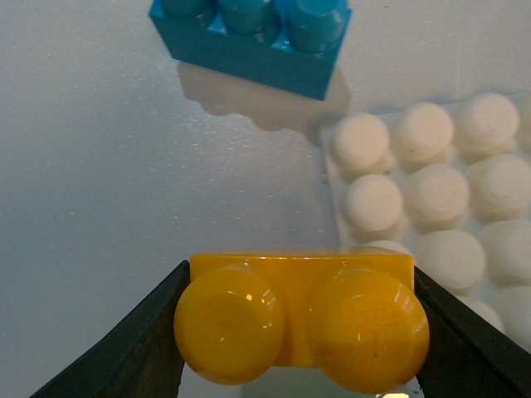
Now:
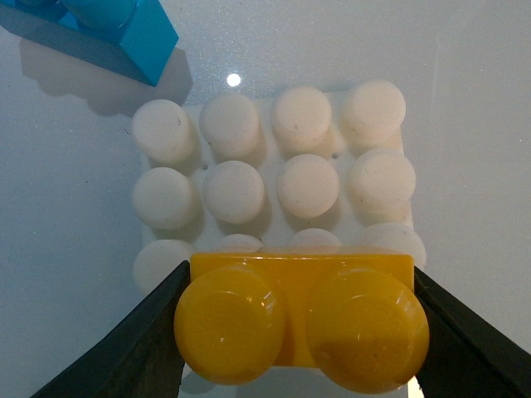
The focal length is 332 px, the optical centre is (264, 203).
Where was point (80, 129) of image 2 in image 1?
[251, 144]
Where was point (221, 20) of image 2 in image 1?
[372, 37]
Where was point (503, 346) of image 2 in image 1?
on the gripper
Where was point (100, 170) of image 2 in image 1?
[278, 182]
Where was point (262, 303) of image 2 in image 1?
moved
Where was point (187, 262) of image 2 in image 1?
on the gripper
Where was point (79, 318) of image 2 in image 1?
hidden
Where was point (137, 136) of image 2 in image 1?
[344, 147]
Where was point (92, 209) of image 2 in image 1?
[276, 219]
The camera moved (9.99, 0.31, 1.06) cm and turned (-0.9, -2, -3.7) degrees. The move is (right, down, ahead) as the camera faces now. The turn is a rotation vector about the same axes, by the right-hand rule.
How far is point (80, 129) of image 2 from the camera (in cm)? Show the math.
Same point in image 1: (251, 144)
Lens distortion: small
Corrected for the turn = (251, 144) rotated by (0.9, 2, 3.7) degrees = (267, 138)
Shift in x = 267 - 80 = 187 px
Pixels from centre = 267 - 264 = 3 px
Depth = (focal length * move right - pixels from centre * move ahead) / shift = (332 * 9.99 - 3 * 1.06) / 187 = (3316.68 - 3.18) / 187 = 3313.5 / 187 = 17.7 cm
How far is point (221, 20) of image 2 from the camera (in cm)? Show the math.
Same point in image 1: (372, 37)
Lens distortion: small
Corrected for the turn = (372, 37) rotated by (0.9, 2, 3.7) degrees = (397, 36)
Shift in x = 397 - 221 = 176 px
Pixels from centre = 397 - 264 = 133 px
Depth = (focal length * move right - pixels from centre * move ahead) / shift = (332 * 9.99 - 133 * 1.06) / 176 = (3316.68 - 140.98) / 176 = 3175.7 / 176 = 18.0 cm
